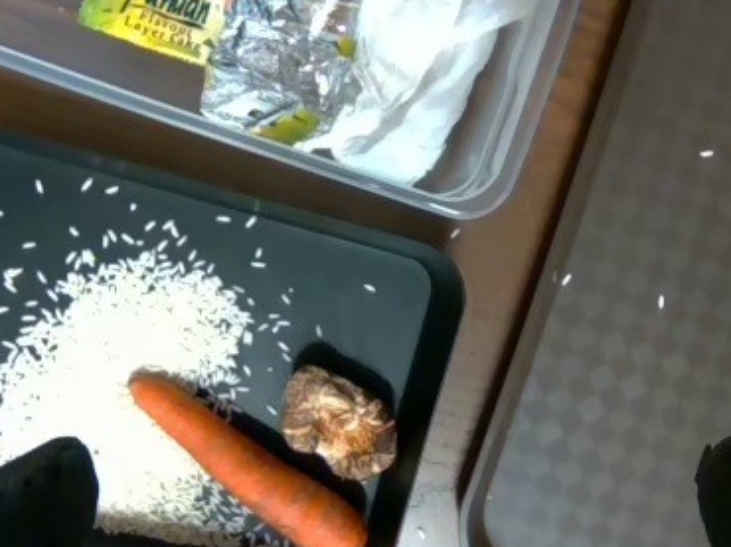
| claw alignment to the white tissue (inches; count left and up as positive) | [-0.5, 1.5] |
| the white tissue distance along gripper axis (inches) | 8.9 |
| required lateral move for the carrot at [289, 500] | left |
| wrist frame vert delta from the gripper axis to the carrot (inches; count up as positive) | -6.6 |
| side shift to align with the brown food scrap (inches; positive means left) | 1.2 |
| axial distance tip to the brown food scrap (inches) | 6.5 |
| fingertips to the carrot along approach axis (inches) | 5.8 |
